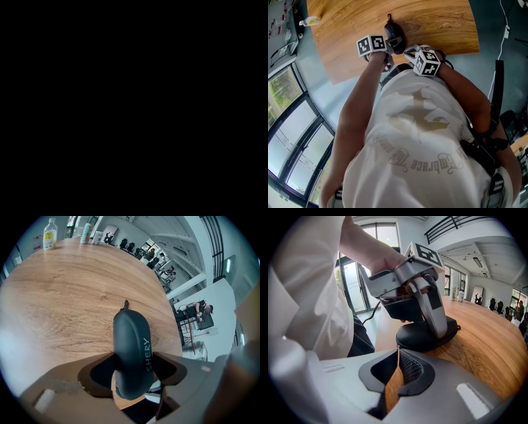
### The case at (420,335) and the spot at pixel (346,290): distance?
300.9 cm

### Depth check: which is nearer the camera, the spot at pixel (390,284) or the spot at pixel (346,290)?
the spot at pixel (390,284)

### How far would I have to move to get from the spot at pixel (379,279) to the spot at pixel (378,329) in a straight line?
16.5 cm

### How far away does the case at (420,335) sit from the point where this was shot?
11.8 cm

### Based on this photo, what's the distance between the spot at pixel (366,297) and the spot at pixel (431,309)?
267.9 cm

